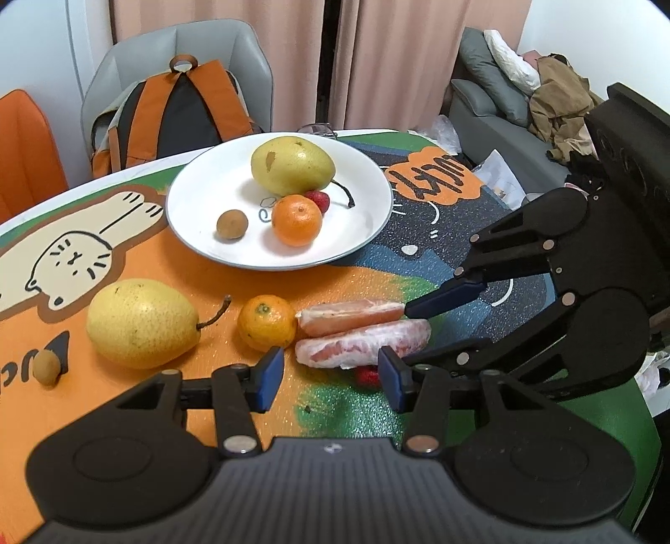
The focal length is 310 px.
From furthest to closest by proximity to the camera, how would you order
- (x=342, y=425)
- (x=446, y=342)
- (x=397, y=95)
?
1. (x=397, y=95)
2. (x=446, y=342)
3. (x=342, y=425)

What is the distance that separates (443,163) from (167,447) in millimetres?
455

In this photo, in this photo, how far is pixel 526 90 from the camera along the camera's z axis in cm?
136.8

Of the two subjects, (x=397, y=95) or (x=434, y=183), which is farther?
(x=397, y=95)

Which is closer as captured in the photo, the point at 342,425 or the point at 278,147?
the point at 342,425

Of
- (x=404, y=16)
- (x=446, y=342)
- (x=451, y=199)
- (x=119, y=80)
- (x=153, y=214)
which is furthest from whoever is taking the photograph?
(x=404, y=16)

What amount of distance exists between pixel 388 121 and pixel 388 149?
1520mm

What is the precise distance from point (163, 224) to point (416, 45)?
172.2 centimetres

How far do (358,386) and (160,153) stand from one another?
549 mm

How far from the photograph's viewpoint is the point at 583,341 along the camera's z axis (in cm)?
10.1

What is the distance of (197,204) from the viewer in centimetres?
27.3

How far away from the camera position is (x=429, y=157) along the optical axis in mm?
412

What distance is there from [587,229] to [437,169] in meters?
0.29

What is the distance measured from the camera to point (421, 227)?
31.4cm

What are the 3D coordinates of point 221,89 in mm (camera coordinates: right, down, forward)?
(-225, -388, 522)

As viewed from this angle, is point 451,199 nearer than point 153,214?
No

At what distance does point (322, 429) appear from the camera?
0.607 ft

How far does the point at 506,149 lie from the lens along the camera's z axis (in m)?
1.42

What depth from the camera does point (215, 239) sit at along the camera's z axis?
0.855ft

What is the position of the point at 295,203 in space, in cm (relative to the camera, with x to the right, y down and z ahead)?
(-2.9, -6.2, 24.6)

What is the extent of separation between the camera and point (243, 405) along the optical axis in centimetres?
8.2

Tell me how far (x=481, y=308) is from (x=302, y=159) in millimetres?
210

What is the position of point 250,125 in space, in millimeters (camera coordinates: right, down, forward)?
(-167, -315, 568)
